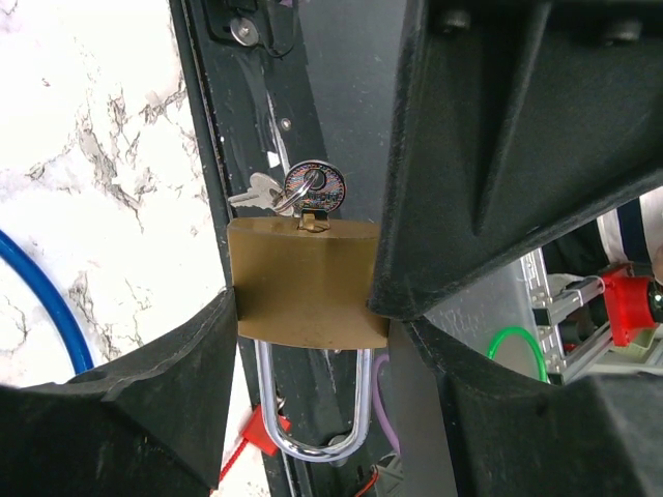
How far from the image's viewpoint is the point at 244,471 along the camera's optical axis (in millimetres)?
350

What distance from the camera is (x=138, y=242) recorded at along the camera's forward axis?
1.056 ft

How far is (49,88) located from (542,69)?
344 millimetres

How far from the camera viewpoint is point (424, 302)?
0.354ft

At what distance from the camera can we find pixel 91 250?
0.301 meters

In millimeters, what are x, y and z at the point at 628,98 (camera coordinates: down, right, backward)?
(-30, 57, -78)

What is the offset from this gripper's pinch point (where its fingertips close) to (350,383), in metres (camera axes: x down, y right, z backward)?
(0.120, 0.024, -0.282)

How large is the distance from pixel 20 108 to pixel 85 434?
0.326m

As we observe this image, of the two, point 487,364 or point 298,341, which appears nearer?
point 487,364

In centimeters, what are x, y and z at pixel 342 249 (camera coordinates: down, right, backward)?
(-0.1, 0.3, -12.8)

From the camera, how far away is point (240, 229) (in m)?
0.132

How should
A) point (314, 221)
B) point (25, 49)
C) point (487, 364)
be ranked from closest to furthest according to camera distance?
point (487, 364), point (314, 221), point (25, 49)

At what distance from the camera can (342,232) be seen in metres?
0.133

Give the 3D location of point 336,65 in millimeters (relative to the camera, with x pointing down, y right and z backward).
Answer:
(-225, 2, -484)

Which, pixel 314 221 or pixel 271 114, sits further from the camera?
pixel 271 114

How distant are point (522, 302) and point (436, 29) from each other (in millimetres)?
688

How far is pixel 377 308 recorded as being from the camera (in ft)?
0.375

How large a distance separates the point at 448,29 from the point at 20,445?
9.5cm

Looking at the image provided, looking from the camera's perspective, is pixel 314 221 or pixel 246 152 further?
pixel 246 152

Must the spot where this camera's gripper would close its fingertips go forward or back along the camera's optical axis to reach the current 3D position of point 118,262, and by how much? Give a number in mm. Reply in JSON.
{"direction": "forward", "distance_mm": 162}

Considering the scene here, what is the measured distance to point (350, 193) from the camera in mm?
470

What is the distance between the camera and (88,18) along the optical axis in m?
0.321

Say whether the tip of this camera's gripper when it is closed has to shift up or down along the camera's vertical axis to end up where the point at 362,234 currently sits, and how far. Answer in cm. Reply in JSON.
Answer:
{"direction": "up", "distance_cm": 2.5}

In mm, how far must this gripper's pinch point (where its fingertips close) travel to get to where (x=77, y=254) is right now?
234

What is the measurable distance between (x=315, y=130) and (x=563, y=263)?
0.740 m

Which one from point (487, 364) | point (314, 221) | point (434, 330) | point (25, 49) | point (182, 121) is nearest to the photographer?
point (487, 364)

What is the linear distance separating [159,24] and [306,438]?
40.6 centimetres
